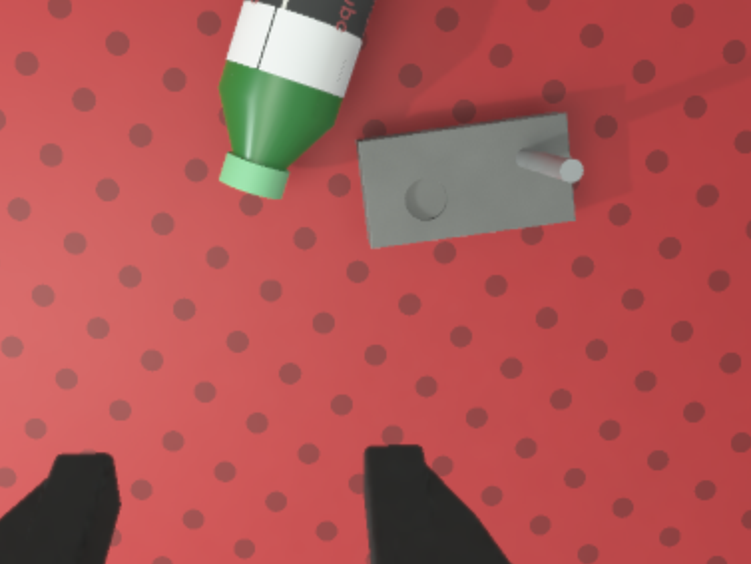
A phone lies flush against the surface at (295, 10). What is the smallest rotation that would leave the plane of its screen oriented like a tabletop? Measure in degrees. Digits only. 8
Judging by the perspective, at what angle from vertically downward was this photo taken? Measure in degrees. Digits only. 15
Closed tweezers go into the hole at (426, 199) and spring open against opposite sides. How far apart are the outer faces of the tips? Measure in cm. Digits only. 2.0
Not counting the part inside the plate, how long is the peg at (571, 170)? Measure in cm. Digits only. 6.4
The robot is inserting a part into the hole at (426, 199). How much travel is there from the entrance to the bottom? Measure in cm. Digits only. 0.3
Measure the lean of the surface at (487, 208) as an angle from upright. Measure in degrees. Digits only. 90
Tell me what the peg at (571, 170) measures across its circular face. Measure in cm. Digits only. 0.9
